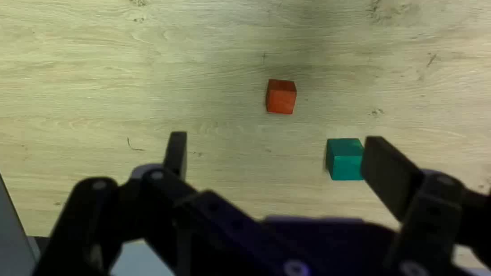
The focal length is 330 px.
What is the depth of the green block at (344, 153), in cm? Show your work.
Real size ≈ 6.8 cm
Endpoints: (344, 138), (344, 180)
Size in pixels = 180 - 138 = 42 px
Distance from the camera = focal length * real size / size in pixels = 330 * 6.8 / 42 = 53.4 cm
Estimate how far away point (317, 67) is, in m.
0.495
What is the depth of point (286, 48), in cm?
48.5
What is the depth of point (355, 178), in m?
0.524
